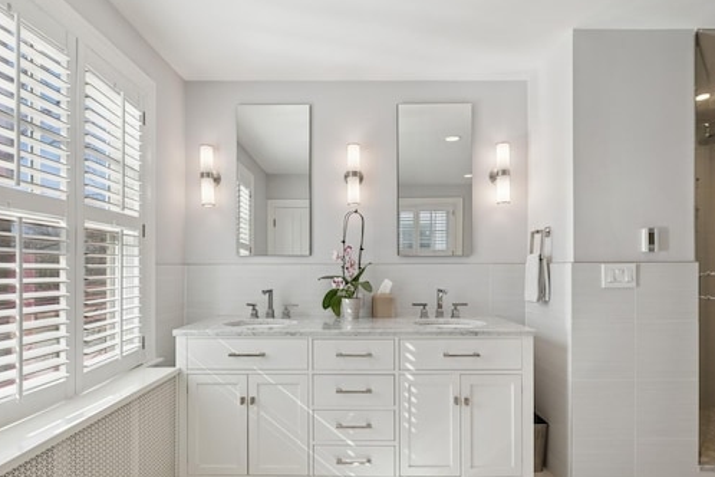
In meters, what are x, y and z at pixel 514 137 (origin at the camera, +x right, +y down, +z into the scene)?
(1.03, -0.66, 3.10)

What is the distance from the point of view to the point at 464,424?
2.34 meters

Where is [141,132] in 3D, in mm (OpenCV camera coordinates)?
(-1145, -556, 2572)

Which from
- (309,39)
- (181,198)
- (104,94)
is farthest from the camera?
(181,198)

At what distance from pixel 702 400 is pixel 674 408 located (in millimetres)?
180

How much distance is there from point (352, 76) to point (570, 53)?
1289 mm

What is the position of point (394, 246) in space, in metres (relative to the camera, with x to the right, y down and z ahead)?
(0.24, 0.06, 3.07)

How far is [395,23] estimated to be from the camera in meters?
2.45

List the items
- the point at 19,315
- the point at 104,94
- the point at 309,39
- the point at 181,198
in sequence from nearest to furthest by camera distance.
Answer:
the point at 19,315 < the point at 104,94 < the point at 309,39 < the point at 181,198

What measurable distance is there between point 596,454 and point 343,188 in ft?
6.89

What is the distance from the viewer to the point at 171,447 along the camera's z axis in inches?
91.5

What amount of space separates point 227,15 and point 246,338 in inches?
63.2

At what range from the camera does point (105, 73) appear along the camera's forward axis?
7.31 feet

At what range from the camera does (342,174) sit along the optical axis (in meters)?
3.12

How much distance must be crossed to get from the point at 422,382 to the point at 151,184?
6.00 feet

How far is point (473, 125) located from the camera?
3.11 meters

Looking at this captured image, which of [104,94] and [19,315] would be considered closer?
[19,315]

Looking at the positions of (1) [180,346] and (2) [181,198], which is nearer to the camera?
(1) [180,346]

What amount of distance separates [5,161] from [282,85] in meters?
1.91

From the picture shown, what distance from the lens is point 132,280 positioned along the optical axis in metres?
2.47

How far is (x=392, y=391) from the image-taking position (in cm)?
237

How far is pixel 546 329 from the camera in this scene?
272 centimetres
